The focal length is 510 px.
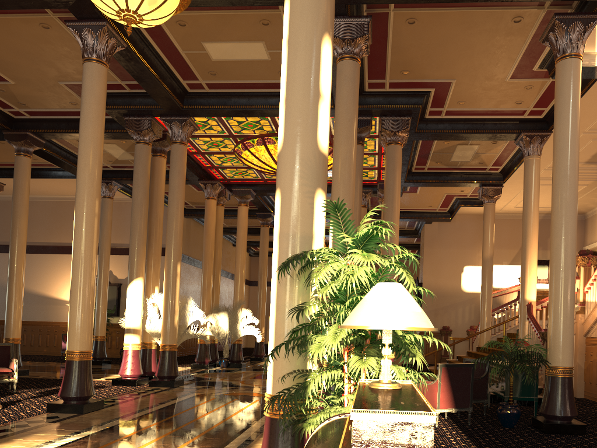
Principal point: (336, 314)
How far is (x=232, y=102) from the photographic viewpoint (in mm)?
10600

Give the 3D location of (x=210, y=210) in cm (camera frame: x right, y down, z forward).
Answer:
(-409, -328, 1597)

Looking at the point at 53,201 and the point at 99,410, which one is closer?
the point at 99,410

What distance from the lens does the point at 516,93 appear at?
10191mm

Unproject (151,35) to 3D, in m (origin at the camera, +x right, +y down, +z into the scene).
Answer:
(-3.22, -4.69, 8.54)

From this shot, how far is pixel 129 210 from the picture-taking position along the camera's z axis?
65.3 feet

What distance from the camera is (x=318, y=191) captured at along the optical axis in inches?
133

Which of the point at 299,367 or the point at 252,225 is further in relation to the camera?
the point at 252,225

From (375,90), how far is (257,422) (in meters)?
6.98

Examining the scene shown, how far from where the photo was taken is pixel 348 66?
7.47 metres

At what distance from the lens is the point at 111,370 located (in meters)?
14.5

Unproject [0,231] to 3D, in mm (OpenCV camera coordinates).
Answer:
(-13558, -3294, 20253)

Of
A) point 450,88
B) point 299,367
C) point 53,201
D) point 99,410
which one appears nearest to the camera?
point 299,367

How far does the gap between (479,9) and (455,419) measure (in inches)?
244

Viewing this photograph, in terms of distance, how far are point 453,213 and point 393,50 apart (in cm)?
1144

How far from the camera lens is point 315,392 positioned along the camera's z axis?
2.78 metres

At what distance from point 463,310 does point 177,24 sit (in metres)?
15.9

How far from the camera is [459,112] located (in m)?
11.2

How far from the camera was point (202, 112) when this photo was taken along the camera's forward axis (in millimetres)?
10843

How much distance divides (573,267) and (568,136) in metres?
1.87

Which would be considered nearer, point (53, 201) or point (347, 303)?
point (347, 303)

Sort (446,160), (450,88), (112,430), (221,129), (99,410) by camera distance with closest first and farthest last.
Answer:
1. (112,430)
2. (99,410)
3. (450,88)
4. (221,129)
5. (446,160)

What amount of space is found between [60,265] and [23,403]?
13.5 metres
